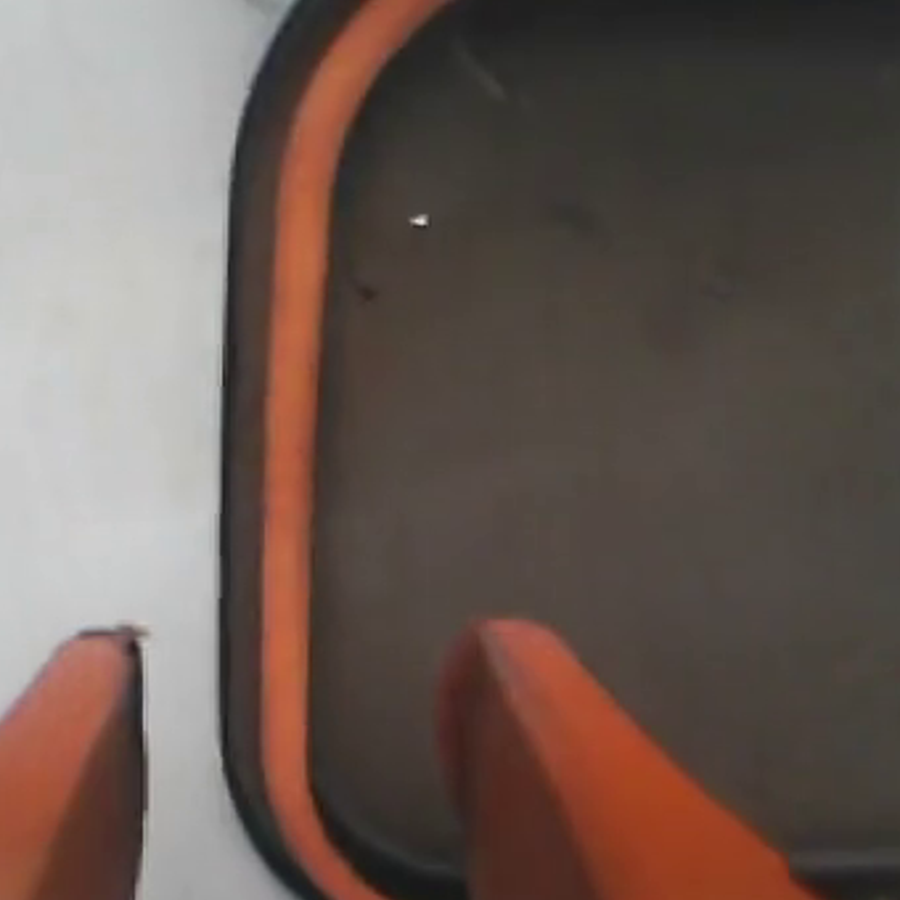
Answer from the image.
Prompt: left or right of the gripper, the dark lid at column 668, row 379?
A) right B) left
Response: A)

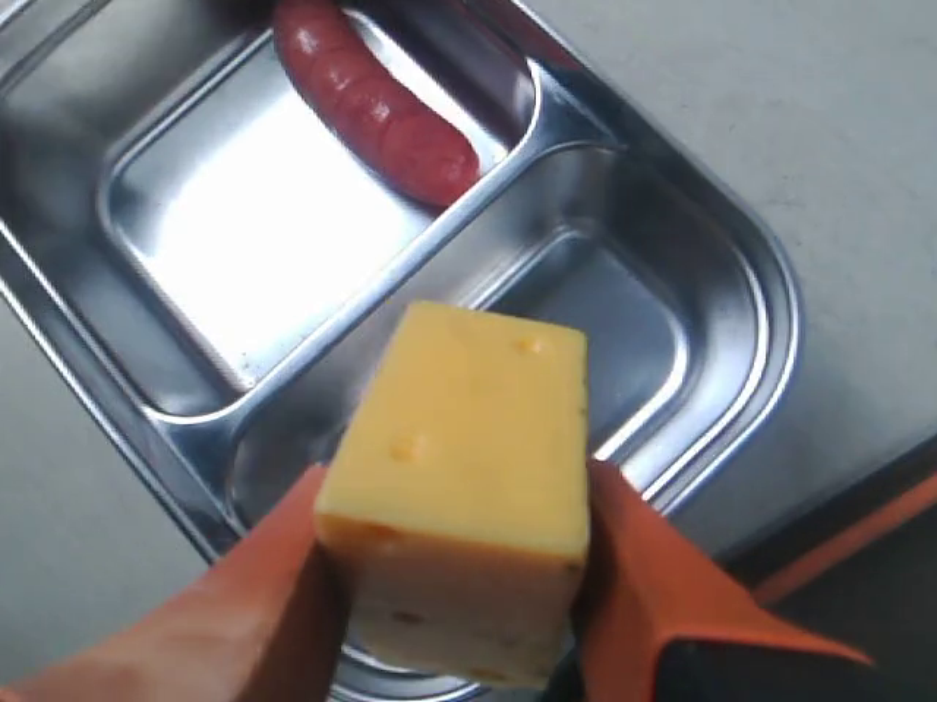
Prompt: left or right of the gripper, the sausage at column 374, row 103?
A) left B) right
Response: A)

